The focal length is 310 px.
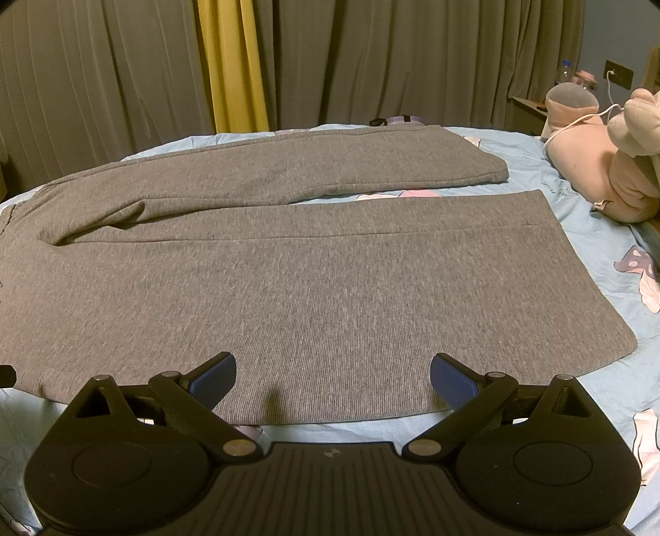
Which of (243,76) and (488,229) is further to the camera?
(243,76)

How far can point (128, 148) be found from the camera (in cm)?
112.5

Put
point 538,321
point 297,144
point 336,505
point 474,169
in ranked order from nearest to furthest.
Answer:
point 336,505 → point 538,321 → point 474,169 → point 297,144

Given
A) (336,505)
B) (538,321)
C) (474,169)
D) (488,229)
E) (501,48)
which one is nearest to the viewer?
(336,505)

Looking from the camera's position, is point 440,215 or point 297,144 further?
point 297,144

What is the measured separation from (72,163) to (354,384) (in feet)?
5.55

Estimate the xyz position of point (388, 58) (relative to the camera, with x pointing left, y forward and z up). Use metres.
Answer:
(-0.227, 1.011, 0.818)

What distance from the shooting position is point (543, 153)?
1.577ft

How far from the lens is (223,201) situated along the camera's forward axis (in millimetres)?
346

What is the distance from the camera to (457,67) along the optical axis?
39.42 inches

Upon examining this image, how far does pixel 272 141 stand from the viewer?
0.47 m

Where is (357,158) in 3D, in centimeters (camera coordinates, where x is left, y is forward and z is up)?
(-3.7, 40.6, 14.8)

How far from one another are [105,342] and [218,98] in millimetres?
1097

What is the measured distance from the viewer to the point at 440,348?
0.718 feet

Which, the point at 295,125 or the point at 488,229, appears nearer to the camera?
the point at 488,229

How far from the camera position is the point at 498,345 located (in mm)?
217

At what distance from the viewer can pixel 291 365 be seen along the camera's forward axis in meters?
0.21

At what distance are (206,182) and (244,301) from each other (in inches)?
7.98

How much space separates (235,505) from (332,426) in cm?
15.8

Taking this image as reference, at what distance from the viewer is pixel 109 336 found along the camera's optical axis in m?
0.22

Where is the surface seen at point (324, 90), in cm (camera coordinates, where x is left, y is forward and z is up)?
(2.4, 110.3, 70.5)

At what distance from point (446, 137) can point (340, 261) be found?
336mm

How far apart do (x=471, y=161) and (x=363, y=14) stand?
3.105 feet
